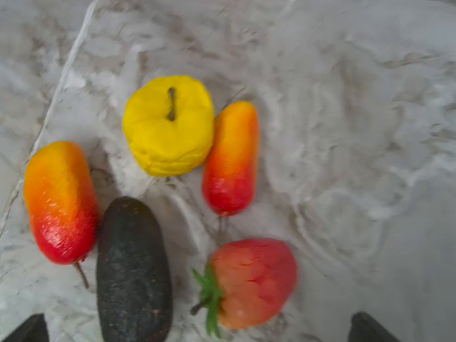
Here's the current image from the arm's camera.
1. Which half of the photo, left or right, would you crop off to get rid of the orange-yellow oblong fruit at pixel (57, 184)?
left
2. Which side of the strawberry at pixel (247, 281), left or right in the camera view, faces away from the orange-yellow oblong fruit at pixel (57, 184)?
right
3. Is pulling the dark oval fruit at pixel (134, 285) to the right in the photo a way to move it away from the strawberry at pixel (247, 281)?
no
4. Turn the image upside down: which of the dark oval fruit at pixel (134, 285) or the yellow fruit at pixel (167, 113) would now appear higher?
the dark oval fruit
